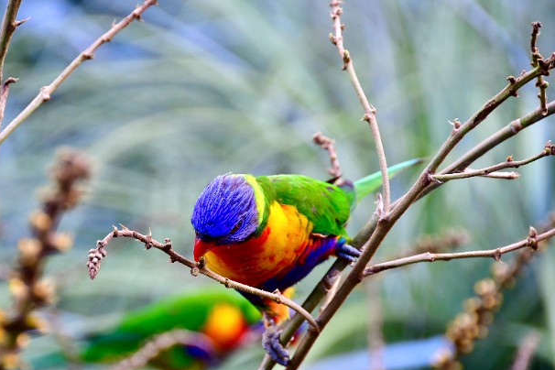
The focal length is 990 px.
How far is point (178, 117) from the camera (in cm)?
160.2
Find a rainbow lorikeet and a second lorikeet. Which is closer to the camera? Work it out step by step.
Rainbow lorikeet: pixel (276, 233), depth ≈ 73.1 cm
Second lorikeet: pixel (167, 316), depth ≈ 114.0 cm
Comparison: 73.1 < 114.0
Answer: rainbow lorikeet
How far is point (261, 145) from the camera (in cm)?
152.4
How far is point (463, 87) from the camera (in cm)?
138.6
